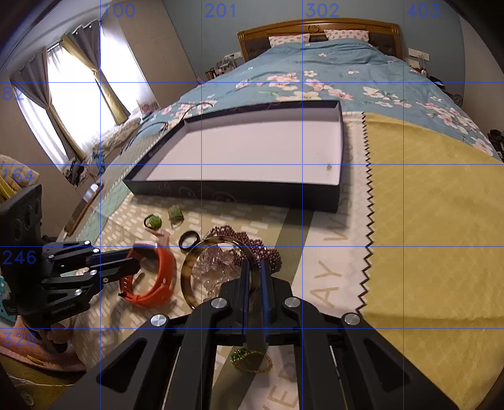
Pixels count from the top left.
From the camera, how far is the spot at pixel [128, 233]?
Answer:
about 21.4 cm
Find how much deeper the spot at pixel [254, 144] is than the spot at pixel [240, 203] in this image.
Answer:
about 5.8 cm
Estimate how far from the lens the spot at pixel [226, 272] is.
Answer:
about 14.6 cm
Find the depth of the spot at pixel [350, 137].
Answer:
about 21.0 cm
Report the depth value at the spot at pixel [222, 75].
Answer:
about 122.9 cm
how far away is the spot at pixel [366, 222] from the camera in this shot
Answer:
about 13.9 cm
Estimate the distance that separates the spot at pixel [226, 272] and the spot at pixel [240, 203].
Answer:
about 7.3 cm
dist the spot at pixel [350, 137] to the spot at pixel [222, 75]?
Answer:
about 150.2 cm
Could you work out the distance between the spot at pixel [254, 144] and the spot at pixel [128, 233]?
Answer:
about 20.5 cm
